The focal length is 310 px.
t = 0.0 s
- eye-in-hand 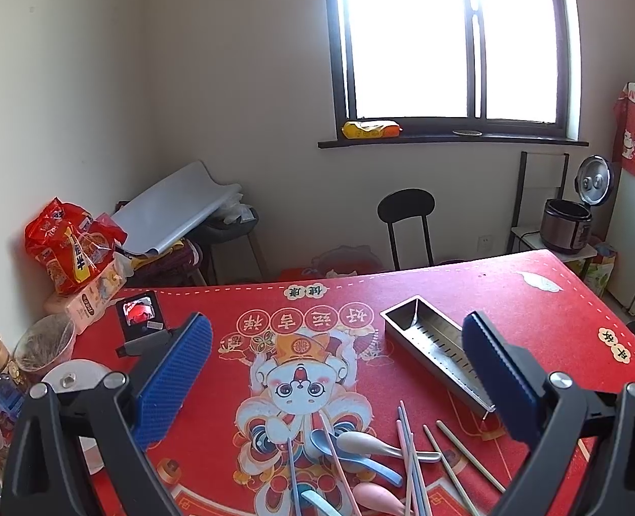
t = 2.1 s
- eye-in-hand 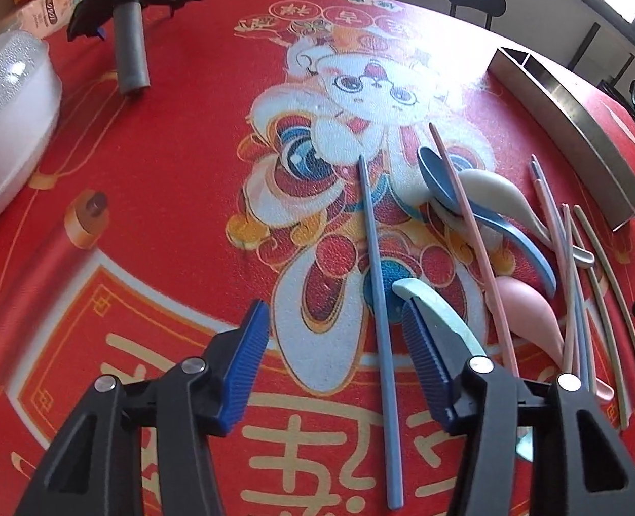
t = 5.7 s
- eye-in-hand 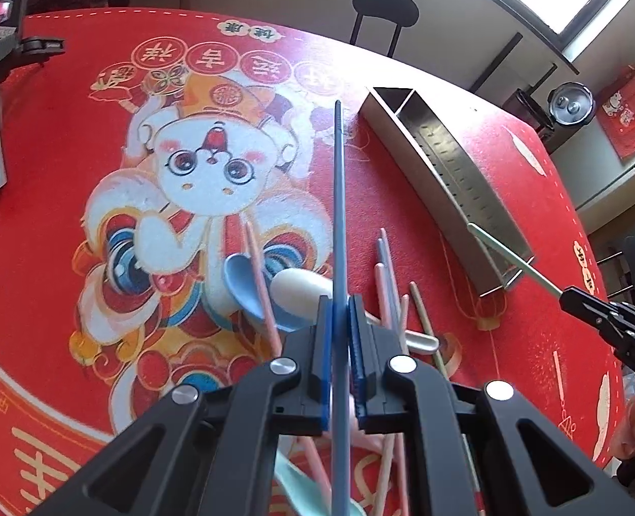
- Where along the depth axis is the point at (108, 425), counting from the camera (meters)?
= 0.155
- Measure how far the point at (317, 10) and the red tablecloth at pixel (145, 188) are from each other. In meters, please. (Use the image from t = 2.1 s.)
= 0.347
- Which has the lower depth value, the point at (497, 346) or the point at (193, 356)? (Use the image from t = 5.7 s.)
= point at (193, 356)
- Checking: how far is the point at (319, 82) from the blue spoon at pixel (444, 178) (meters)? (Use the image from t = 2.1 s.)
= 0.149
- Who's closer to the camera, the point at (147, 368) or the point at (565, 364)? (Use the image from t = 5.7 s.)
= point at (147, 368)
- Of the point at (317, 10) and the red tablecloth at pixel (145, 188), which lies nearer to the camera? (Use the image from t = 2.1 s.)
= red tablecloth at pixel (145, 188)
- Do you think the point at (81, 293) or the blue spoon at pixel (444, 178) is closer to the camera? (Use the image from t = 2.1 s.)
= point at (81, 293)
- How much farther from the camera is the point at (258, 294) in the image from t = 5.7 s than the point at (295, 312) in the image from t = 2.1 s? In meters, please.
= 0.045
